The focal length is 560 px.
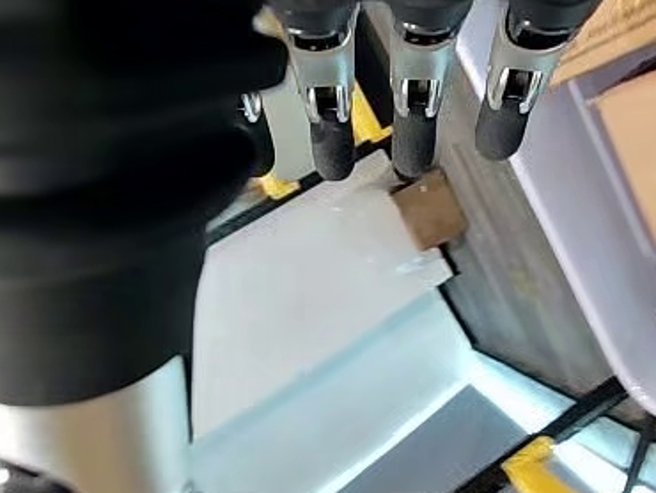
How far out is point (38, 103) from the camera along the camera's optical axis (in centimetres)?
4.9

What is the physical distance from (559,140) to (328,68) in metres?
0.394

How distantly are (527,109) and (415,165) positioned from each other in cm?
4.8

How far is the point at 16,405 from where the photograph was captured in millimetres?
64

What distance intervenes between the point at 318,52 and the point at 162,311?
9.8 cm

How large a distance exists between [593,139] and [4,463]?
1.669ft

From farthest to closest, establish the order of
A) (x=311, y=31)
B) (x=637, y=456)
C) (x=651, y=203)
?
(x=637, y=456) → (x=651, y=203) → (x=311, y=31)

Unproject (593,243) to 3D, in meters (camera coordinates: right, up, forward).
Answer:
(0.249, 0.003, 0.502)

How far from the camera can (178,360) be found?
0.233ft

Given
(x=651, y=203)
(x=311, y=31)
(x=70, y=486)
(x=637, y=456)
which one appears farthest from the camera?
(x=637, y=456)

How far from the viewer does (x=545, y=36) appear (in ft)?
0.409

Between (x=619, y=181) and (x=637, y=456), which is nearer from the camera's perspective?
(x=619, y=181)

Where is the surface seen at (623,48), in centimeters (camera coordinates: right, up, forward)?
(20.1, 13.5, 36.6)

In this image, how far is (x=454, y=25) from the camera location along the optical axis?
0.140 meters

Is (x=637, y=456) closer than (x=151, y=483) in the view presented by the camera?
No

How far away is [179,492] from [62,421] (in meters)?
0.022

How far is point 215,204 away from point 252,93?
0.53 inches

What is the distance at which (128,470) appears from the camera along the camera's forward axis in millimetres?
72

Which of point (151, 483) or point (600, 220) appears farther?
point (600, 220)

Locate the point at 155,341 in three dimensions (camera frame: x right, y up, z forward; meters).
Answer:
(-0.019, -0.011, 0.066)

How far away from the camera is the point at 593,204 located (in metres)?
0.494

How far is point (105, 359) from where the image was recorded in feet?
0.208

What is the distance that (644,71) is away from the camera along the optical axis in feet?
1.341
